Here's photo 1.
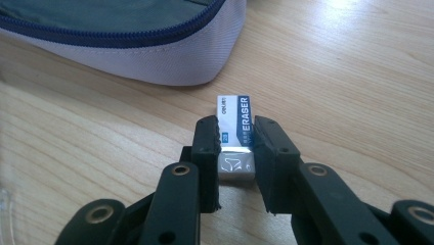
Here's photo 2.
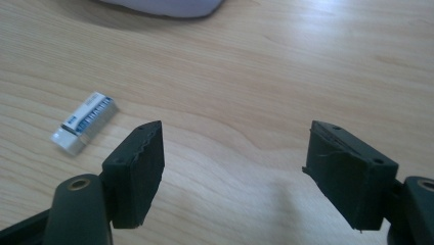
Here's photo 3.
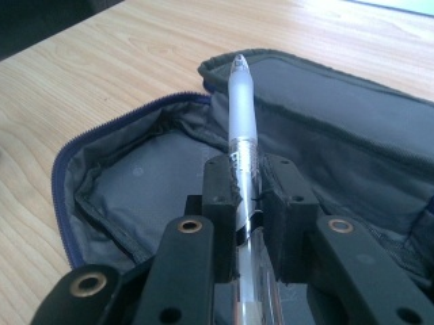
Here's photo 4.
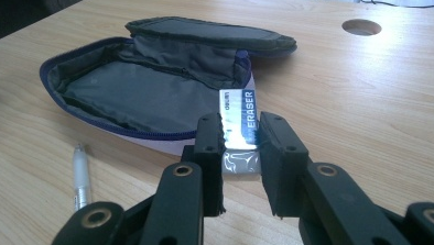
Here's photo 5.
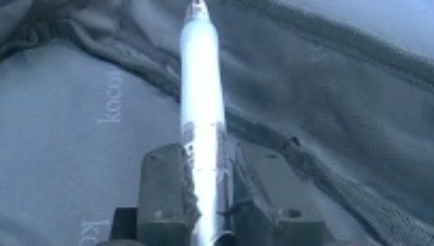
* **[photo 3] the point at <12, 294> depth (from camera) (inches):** 7
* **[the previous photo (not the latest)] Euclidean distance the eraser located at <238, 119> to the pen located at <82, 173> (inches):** 6
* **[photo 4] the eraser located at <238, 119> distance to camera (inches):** 4
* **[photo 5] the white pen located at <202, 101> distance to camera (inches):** 5
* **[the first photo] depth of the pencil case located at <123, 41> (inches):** 4
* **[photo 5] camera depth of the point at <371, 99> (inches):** 6
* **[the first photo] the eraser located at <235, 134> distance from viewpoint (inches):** 4
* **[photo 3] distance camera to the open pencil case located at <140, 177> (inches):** 8
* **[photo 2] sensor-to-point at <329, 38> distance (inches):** 8
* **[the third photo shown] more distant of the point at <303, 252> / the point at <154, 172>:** point at <154, 172>
